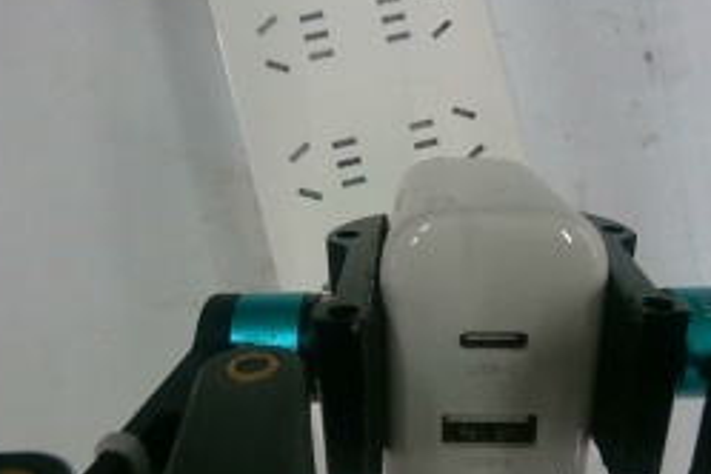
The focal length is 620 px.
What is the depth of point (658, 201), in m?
0.233
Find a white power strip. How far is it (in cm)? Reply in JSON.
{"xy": [355, 38], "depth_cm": 19.8}
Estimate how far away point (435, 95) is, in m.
0.199
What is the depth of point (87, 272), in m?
0.219
